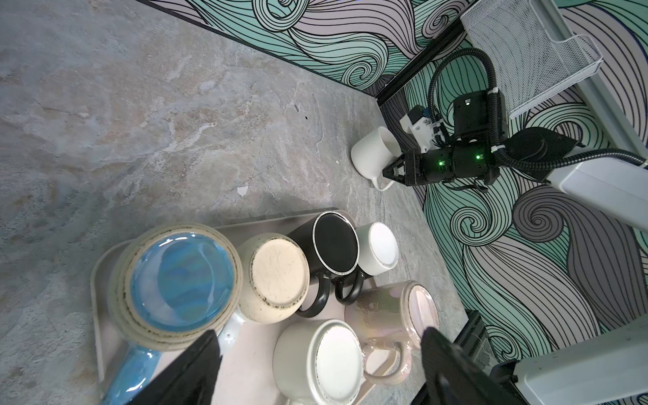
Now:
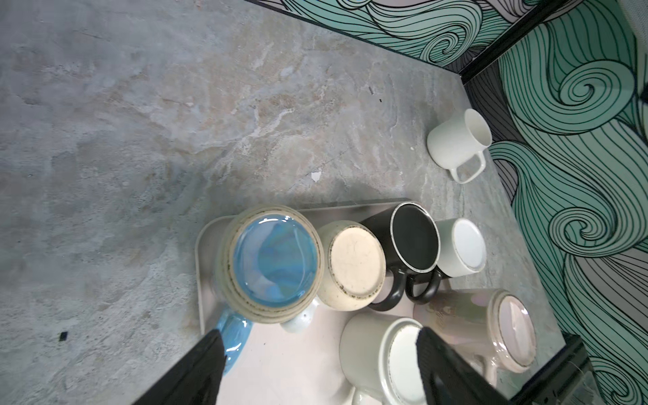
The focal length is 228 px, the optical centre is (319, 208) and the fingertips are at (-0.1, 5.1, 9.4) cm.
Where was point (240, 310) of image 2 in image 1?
[141, 341]
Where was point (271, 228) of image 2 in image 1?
[179, 248]
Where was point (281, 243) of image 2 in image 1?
[192, 262]
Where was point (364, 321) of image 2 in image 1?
[295, 330]
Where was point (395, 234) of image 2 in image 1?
[317, 242]
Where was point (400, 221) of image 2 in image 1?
[323, 230]
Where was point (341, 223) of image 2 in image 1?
[264, 236]
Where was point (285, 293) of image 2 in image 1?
[196, 314]
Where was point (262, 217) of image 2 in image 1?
[168, 236]
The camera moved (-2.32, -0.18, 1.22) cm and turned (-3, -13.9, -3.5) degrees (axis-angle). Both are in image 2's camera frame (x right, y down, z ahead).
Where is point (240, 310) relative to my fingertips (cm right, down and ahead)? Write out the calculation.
In image 1: (141, 341)
Lens distortion: small
With the camera's turn undone = (141, 341) rotated by (3, 13.9, 3.5) degrees = (214, 301)
Disparity in x = 214 - 240 = -26 px
Pixels from centre = 214 - 319 = -105 px
Depth = (focal length * move right - pixels from centre * move ahead) / disparity = (228 * (-2.32) - (-105) * 1.22) / (-26) = (-528.96 - (-128.1)) / (-26) = -400.86 / (-26) = 15.4 cm
Right of the camera ~ -5.4 cm
Down from the camera ~ 6.4 cm
From the fingertips = (right, down, depth) - fingertips = (-5.4, 6.4, 15.4) - (-0.1, 5.1, 9.4) = (-5.3, 1.3, 6.0) cm
Between the fingers? no
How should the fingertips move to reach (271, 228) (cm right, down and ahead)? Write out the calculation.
In image 1: (179, 248)
Lens distortion: small
With the camera's turn undone = (179, 248) rotated by (3, 13.9, 3.5) degrees = (246, 226)
Disparity in x = 246 - 271 = -25 px
Pixels from centre = 246 - 319 = -73 px
Depth = (focal length * move right - pixels from centre * move ahead) / disparity = (228 * (-2.32) - (-73) * 1.22) / (-25) = (-528.96 - (-89.06)) / (-25) = -439.9 / (-25) = 17.6 cm
Right of the camera = (x - centre x) * depth / focal length = (271 - 319) * 17.6 / 228 = -3.7 cm
Down from the camera = (y - centre y) * depth / focal length = (228 - 208) * 17.6 / 228 = 1.5 cm
From the fingertips = (right, down, depth) - fingertips = (-3.7, 1.5, 17.6) - (-0.1, 5.1, 9.4) = (-3.6, -3.6, 8.2) cm
Between the fingers? no
